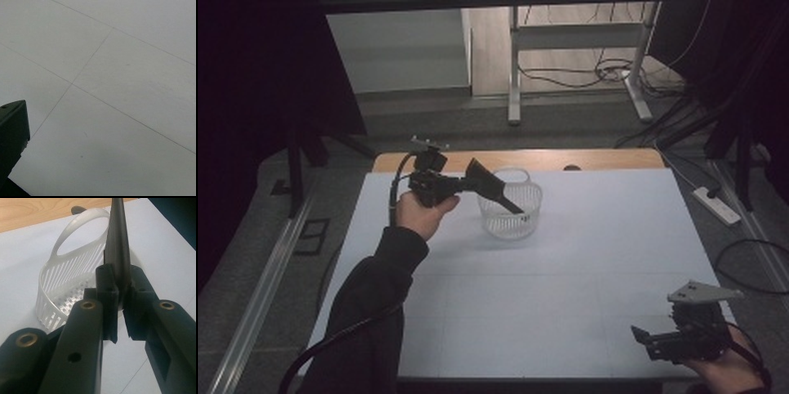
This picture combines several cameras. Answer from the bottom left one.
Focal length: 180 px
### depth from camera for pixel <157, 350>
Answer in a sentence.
Pixel <157, 350> appears at a camera distance of 77 millimeters.

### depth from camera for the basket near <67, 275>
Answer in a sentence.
The basket near <67, 275> appears at a camera distance of 254 millimeters.

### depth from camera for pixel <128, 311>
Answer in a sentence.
Pixel <128, 311> appears at a camera distance of 94 millimeters.

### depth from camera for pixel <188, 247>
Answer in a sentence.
Pixel <188, 247> appears at a camera distance of 500 millimeters.

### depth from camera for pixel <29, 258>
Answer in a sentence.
Pixel <29, 258> appears at a camera distance of 283 millimeters.

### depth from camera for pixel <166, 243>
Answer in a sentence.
Pixel <166, 243> appears at a camera distance of 461 millimeters.

